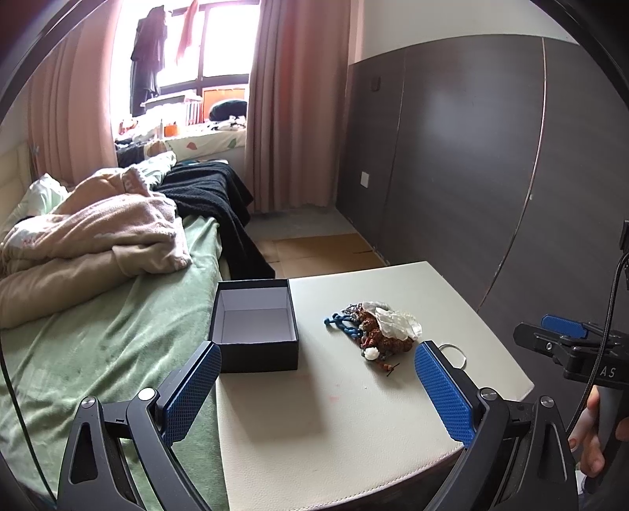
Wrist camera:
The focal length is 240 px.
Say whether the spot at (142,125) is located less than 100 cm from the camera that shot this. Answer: No
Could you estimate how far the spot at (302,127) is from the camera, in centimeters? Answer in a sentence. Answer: The estimated depth of the spot at (302,127) from the camera is 141.8 cm.
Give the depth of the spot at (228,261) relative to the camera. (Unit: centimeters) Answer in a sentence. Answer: From the lens, the spot at (228,261) is about 81.2 cm away.
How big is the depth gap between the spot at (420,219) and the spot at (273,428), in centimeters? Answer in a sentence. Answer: The range offset of the spot at (420,219) beyond the spot at (273,428) is 76.5 cm.
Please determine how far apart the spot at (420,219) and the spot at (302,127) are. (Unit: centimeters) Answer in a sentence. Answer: As the crow flies, the spot at (420,219) to the spot at (302,127) is 102.1 cm.
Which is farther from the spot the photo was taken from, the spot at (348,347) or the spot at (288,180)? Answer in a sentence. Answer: Of the spot at (348,347) and the spot at (288,180), the one sitting further away is the spot at (288,180).
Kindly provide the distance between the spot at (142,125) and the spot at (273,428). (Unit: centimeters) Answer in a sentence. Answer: distance from the spot at (142,125) to the spot at (273,428) is roughly 275.3 cm
